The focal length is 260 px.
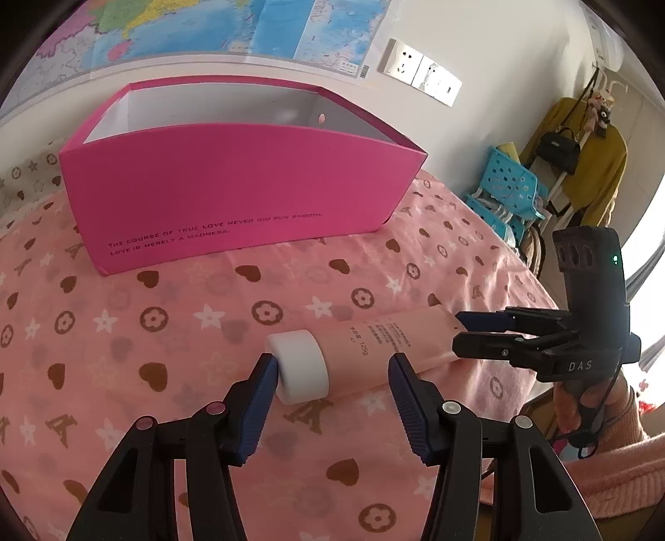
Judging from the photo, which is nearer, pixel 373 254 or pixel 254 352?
pixel 254 352

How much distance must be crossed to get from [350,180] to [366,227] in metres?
0.075

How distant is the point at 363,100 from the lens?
393 millimetres

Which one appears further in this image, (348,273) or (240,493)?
(348,273)

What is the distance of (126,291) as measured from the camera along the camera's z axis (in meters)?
0.140

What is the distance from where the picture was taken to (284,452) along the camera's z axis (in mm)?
117

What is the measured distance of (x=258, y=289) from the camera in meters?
0.181

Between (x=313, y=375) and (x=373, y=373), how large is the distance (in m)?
0.037

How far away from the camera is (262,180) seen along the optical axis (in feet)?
0.519

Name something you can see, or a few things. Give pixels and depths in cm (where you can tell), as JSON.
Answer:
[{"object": "wall", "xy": [443, 41]}, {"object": "yellow coat", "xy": [598, 166]}, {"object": "pink tube", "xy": [378, 344], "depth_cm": 14.7}, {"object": "pink patterned tablecloth", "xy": [166, 316], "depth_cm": 14.2}, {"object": "white cap", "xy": [301, 370], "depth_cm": 11.9}, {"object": "open magenta box", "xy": [233, 196], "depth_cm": 15.7}]

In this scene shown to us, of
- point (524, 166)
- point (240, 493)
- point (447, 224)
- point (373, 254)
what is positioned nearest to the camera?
point (240, 493)

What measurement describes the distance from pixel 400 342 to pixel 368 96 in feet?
1.567

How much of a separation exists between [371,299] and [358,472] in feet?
0.441

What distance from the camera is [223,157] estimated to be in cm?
12.9

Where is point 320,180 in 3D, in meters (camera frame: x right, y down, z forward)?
(-0.010, -0.086, 0.182)

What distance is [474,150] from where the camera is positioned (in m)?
0.658

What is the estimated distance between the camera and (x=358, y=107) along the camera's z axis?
26.1 centimetres

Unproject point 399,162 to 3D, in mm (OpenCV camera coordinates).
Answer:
(58, -116, 201)
